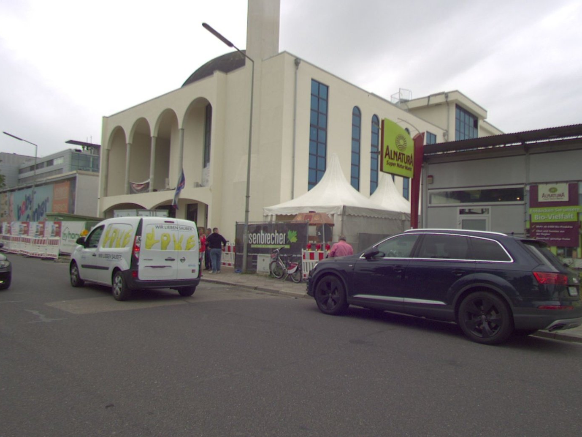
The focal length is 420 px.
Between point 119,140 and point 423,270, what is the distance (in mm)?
39099

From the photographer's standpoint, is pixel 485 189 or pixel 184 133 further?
pixel 184 133

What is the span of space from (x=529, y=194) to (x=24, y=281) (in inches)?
627

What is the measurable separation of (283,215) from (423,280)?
13743 millimetres

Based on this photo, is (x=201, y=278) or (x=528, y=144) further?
(x=528, y=144)

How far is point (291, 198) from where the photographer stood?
24322 millimetres

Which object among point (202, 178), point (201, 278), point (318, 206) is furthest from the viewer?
point (202, 178)

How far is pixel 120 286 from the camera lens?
9.04 m

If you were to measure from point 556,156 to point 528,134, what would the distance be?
1.13 meters

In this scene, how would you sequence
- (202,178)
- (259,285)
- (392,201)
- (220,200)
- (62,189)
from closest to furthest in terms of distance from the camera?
1. (259,285)
2. (392,201)
3. (220,200)
4. (202,178)
5. (62,189)

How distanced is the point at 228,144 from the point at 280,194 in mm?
5984

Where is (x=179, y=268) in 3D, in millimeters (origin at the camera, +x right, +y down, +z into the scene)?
(-2294, 984, 8759)

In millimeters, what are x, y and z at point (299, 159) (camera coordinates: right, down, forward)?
(484, -3405, 24850)

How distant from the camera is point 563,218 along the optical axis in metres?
13.4

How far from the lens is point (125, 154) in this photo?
4086cm

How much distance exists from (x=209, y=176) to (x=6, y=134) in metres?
19.3

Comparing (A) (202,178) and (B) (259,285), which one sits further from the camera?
(A) (202,178)

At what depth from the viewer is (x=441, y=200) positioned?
1650 centimetres

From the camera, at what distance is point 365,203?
19893 mm

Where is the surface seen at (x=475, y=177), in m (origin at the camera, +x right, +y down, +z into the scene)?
(6.94, -1.51, 15.55)

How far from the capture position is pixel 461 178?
15918mm

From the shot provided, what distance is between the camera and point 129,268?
27.8 ft

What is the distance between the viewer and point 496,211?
14.9 m
